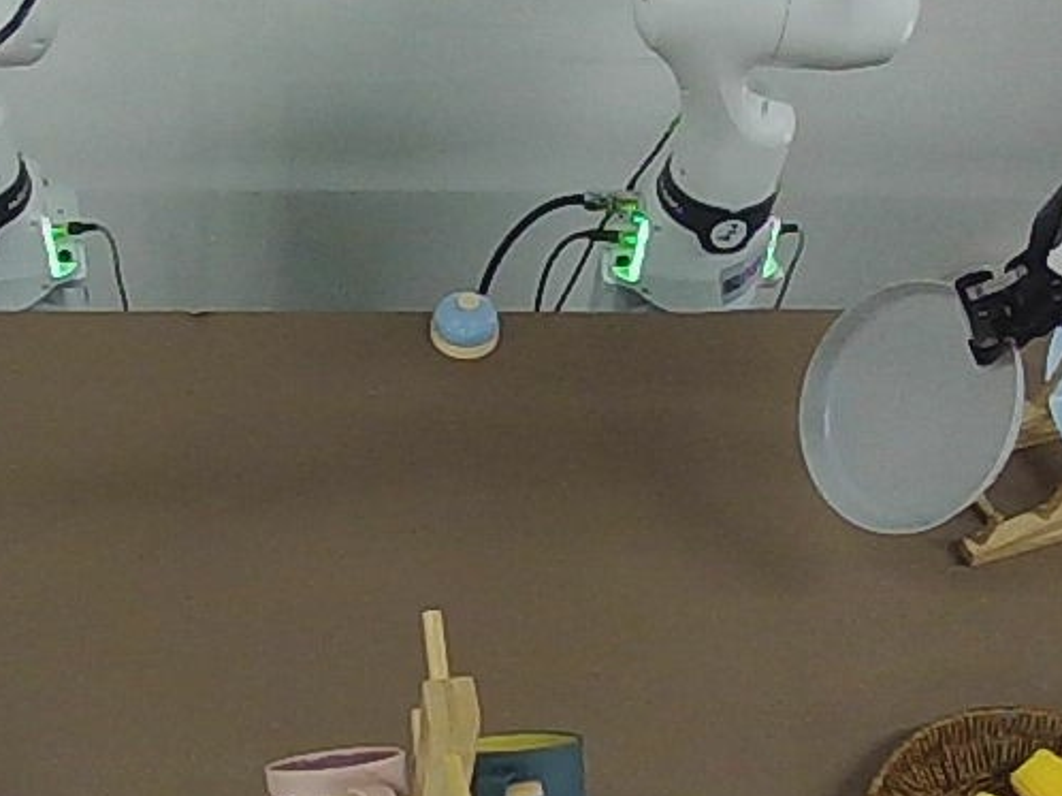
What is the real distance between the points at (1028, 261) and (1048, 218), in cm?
2.9
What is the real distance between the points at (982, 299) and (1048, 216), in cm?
6.3
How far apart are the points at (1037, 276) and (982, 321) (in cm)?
4.5
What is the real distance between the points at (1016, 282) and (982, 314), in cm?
2.7
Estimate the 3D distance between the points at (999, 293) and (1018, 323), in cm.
4.4
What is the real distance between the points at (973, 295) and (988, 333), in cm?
4.3
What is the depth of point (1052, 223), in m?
0.784
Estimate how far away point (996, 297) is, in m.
0.834
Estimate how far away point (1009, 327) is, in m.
0.868
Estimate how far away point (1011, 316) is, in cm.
86.3
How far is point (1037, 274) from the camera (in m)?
0.804
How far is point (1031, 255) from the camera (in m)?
0.804
